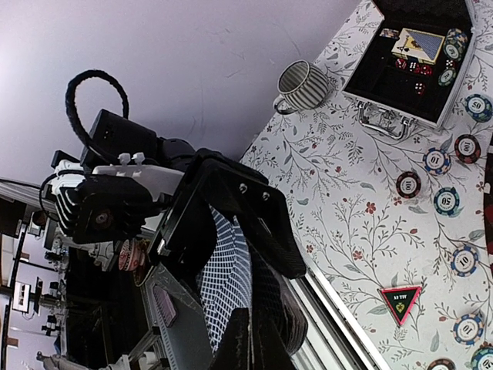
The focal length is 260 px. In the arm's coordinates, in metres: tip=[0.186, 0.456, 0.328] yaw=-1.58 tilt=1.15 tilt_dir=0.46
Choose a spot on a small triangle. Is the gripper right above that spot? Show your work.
Small triangle: pixel (399, 300)
Going straight down, the gripper lands at: (415, 298)
Offset right in the picture ≈ -0.023 m
Offset up in the picture ≈ 0.003 m
Picture right, in the arm's axes = (cos(yaw), sin(yaw)) = (cos(-1.58), sin(-1.58)) = (-0.009, -1.000)
Picture up, in the arm's axes = (-sin(yaw), cos(yaw)) = (1.000, -0.009)
Move = offset right * picture right + offset up * picture up = -0.023 * (-0.009, -1.000) + 0.003 * (1.000, -0.009) = (0.003, 0.023) m
Target = tip + move = (0.186, 0.456) + (0.003, 0.023) = (0.189, 0.479) m
Length of the move = sqrt(0.003^2 + 0.023^2) = 0.023 m
Lined up (within 0.02 m)? 0.023 >= 0.02, so no
